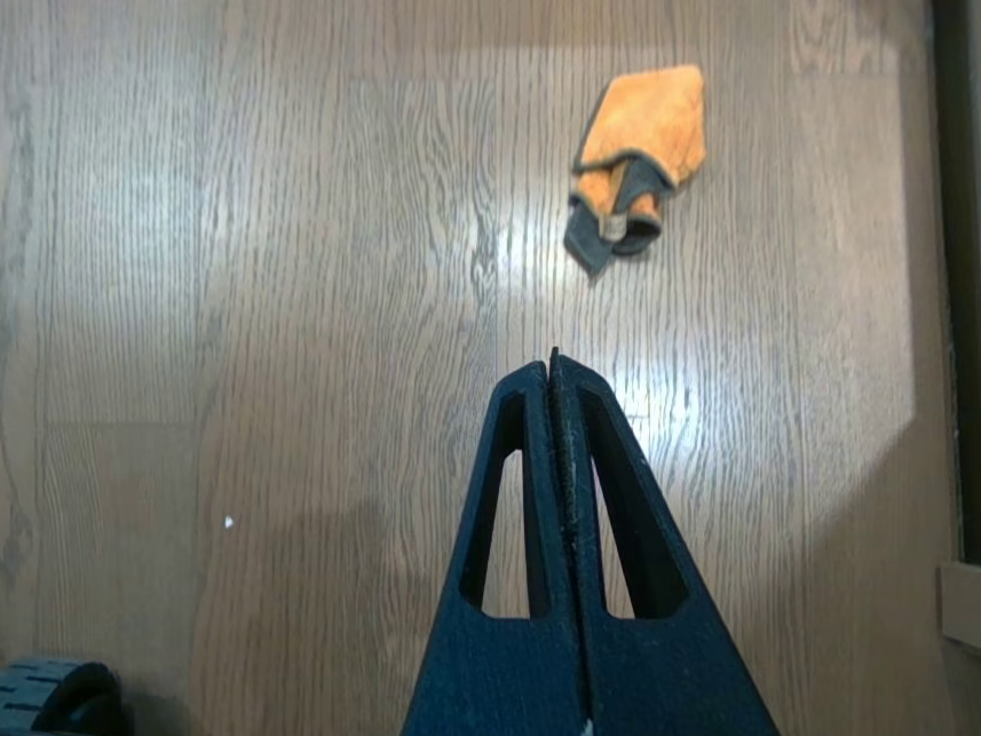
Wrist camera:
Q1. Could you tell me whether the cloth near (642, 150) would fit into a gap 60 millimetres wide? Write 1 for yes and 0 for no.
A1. 0

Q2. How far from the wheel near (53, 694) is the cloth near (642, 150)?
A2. 582 millimetres

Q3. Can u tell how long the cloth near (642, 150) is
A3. 188 millimetres

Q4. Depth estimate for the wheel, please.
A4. 492 millimetres

